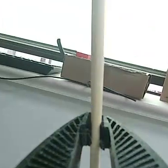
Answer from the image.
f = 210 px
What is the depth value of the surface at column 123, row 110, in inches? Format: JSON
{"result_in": 17.0}
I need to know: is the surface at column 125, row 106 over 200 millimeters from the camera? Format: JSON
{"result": true}
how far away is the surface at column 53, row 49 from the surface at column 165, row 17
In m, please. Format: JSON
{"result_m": 0.370}
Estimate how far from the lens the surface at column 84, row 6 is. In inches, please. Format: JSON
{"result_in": 26.2}
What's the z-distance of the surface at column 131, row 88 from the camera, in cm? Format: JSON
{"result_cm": 39.5}
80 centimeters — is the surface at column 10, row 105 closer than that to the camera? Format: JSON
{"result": true}
